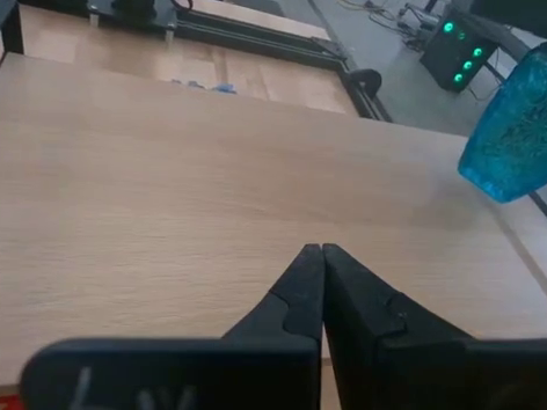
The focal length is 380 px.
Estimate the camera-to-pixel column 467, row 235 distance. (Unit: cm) 25.6 centimetres from the camera.
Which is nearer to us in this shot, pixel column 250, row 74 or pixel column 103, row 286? Pixel column 103, row 286, I think.
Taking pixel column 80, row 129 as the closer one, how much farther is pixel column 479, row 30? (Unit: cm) Around 282.1 centimetres, I think.
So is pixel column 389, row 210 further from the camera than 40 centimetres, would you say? no
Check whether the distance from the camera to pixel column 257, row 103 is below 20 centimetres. no
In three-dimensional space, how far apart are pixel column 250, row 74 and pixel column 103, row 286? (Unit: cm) roughly 51.1 centimetres
